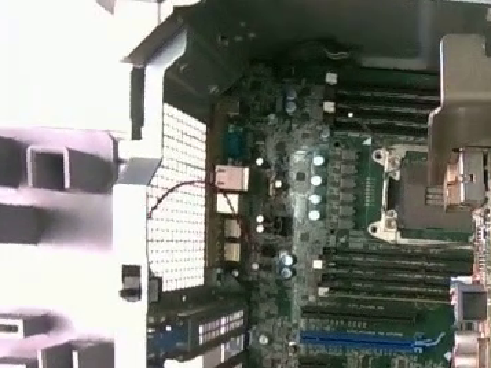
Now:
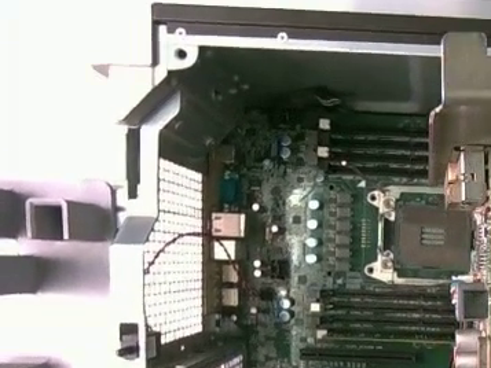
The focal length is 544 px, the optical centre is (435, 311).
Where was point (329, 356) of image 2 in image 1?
[330, 314]
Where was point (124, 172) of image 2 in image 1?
[128, 113]
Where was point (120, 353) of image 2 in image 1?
[122, 294]
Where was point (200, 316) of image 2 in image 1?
[201, 269]
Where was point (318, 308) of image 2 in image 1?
[320, 265]
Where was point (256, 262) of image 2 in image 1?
[259, 218]
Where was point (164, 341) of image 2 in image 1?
[165, 289]
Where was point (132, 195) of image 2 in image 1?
[136, 136]
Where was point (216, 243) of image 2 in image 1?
[219, 196]
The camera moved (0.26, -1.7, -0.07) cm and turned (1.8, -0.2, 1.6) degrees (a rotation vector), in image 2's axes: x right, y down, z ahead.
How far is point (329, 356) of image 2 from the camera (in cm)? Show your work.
Match in image 1: (330, 314)
Lens distortion: small
Corrected for the turn = (330, 314) rotated by (-1.8, 0.2, -1.6) degrees = (332, 334)
Shift in y = 334 - 356 = -22 px
Pixels from centre = 334 - 311 = 23 px
Depth = (focal length × move down - pixels from centre × move ahead) / shift = (544 × (-1.7) - 23 × (-0.07)) / (-22) = (-924.8 - (-1.61)) / (-22) = -923.19 / (-22) = 42.0 cm
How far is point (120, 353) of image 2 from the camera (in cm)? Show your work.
Match in image 1: (122, 294)
Lens distortion: small
Corrected for the turn = (122, 294) rotated by (-1.8, 0.2, -1.6) degrees = (124, 320)
Shift in y = 320 - 353 = -33 px
Pixels from centre = 320 - 311 = 9 px
Depth = (focal length × move down - pixels from centre × move ahead) / shift = (544 × (-1.7) - 9 × (-0.07)) / (-33) = (-924.8 - (-0.63)) / (-33) = -924.17 / (-33) = 28.0 cm
